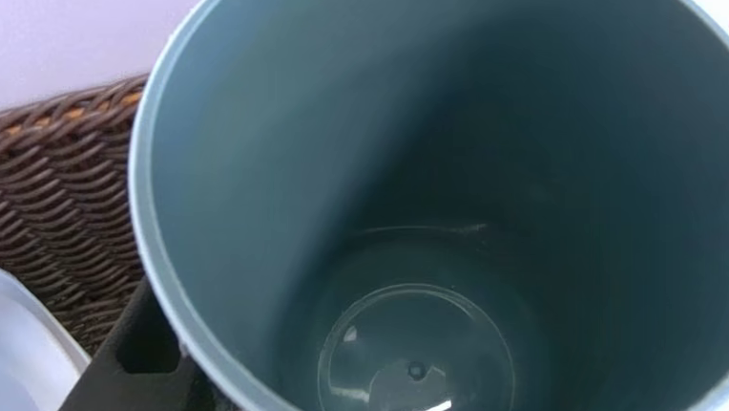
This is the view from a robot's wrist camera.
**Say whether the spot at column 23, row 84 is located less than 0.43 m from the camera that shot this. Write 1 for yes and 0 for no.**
1

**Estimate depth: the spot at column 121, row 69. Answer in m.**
roughly 0.218 m

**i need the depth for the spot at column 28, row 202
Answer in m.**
roughly 0.230 m

